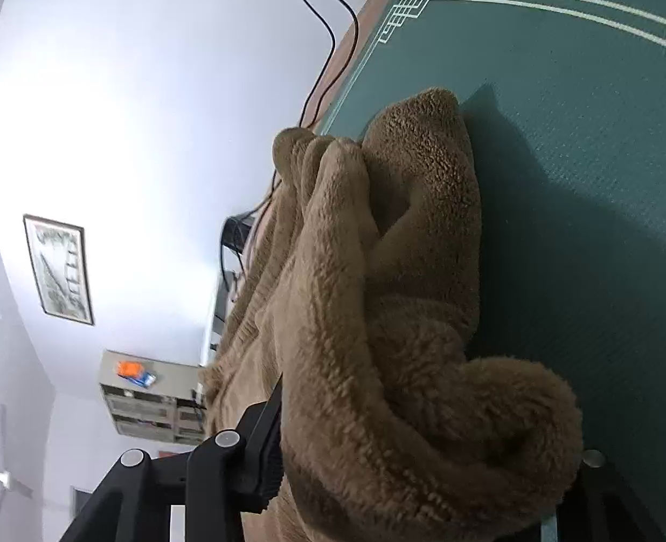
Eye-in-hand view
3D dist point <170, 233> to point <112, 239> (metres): 0.49
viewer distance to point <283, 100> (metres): 1.68
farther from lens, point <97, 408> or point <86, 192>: point <97, 408>
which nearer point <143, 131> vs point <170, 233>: point <143, 131>
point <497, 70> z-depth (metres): 0.14
